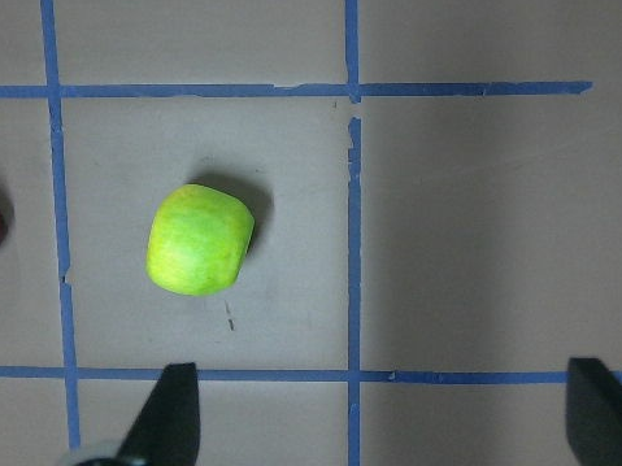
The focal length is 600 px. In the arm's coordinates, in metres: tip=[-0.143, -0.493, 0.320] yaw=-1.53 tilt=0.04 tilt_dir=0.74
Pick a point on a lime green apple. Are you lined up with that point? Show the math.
Lime green apple: pixel (199, 238)
Where the gripper would land: (361, 195)
Error right in the picture ≈ -0.113 m
Error up in the picture ≈ -0.017 m
Picture right, in the arm's axes = (cos(yaw), sin(yaw)) = (cos(-1.53), sin(-1.53)) = (0.041, -0.999)
Picture up, in the arm's axes = (-sin(yaw), cos(yaw)) = (0.999, 0.041)
Move = error right · picture right + error up · picture up = -0.113 · (0.041, -0.999) + (-0.017) · (0.999, 0.041) = (-0.022, 0.112) m
New position = tip + move = (-0.143, -0.493) + (-0.022, 0.112) = (-0.165, -0.381) m
Distance to move = √((-0.022)² + 0.112²) = 0.114 m
Lined up (within 0.02 m)? 0.114 ≥ 0.02, so no
